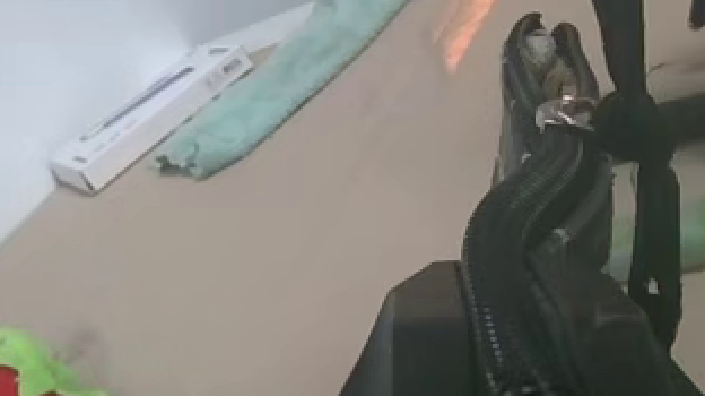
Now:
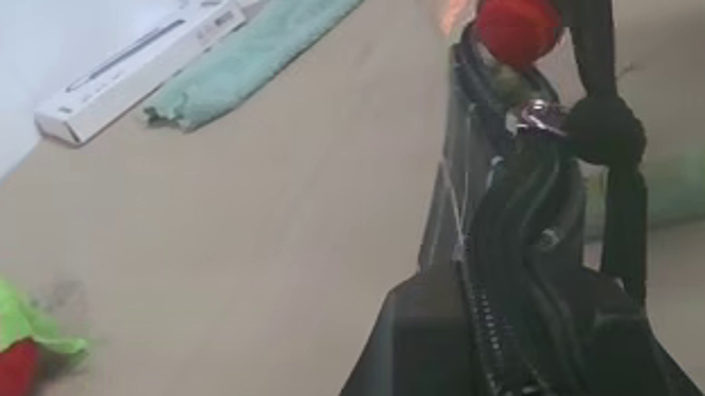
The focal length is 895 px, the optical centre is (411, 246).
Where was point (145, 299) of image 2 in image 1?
[164, 350]
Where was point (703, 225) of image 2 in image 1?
[703, 274]
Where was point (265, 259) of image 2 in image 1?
[279, 308]
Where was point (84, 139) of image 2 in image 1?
[98, 188]
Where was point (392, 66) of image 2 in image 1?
[397, 113]
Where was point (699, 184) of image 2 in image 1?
[697, 235]
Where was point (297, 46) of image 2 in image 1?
[304, 93]
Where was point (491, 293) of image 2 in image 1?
on the gripper
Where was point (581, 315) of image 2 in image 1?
on the gripper
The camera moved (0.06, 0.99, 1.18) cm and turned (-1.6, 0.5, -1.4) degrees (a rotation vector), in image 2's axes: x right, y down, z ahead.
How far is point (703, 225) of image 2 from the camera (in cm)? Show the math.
Match in image 1: (703, 274)
Lens distortion: small
Without the rotation = (703, 274) rotated by (1.6, -0.5, 1.4) degrees = (694, 256)
Shift in y = 256 - 225 = 31 px
Pixels from centre = 256 - 246 = 10 px
Depth = (focal length * move down - pixels from centre * move ahead) / shift = (895 * 0.99 - 10 * 1.18) / 31 = (886.05 - 11.8) / 31 = 874.25 / 31 = 28.2 cm
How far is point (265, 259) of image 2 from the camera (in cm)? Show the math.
Match in image 1: (279, 308)
Lens distortion: small
Without the rotation = (279, 308) rotated by (1.6, -0.5, 1.4) degrees = (270, 280)
Shift in y = 280 - 259 = 21 px
Pixels from centre = 280 - 246 = 34 px
Depth = (focal length * move down - pixels from centre * move ahead) / shift = (895 * 0.99 - 34 * 1.18) / 21 = (886.05 - 40.12) / 21 = 845.93 / 21 = 40.3 cm
